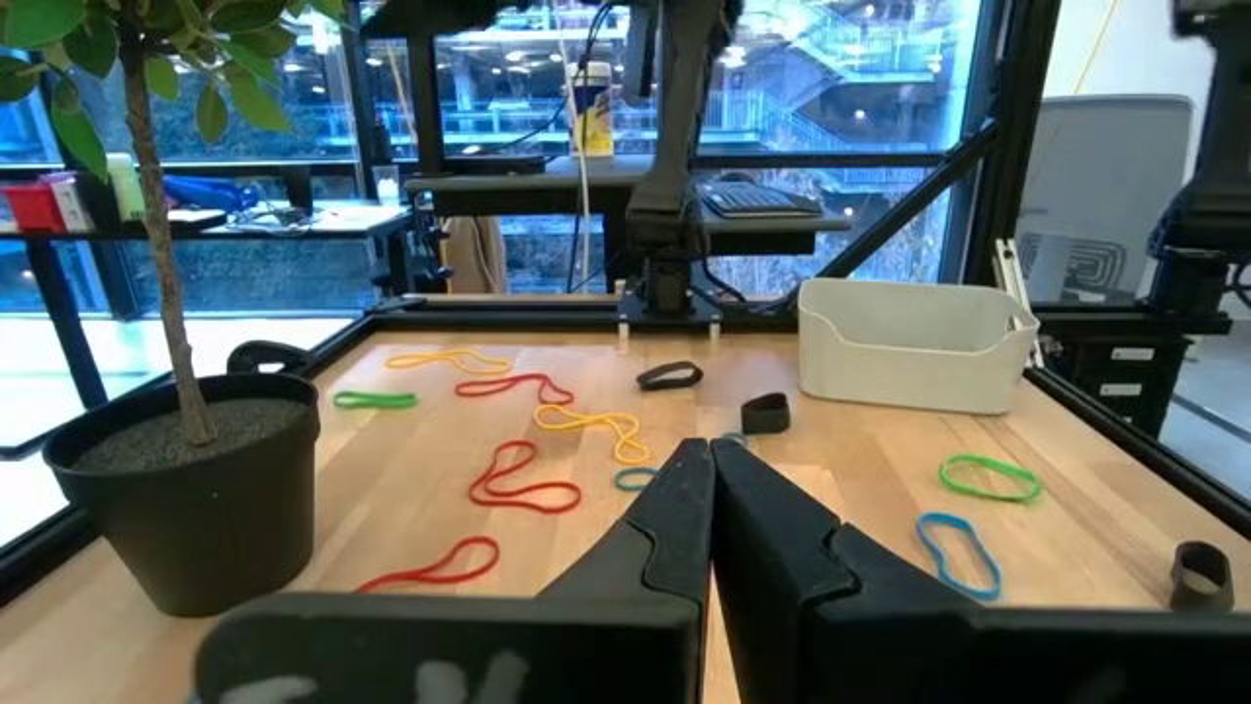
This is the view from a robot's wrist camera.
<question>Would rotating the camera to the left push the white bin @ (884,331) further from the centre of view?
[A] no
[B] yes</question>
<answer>[B]</answer>
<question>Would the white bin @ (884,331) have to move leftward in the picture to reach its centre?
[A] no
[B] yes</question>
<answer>[B]</answer>
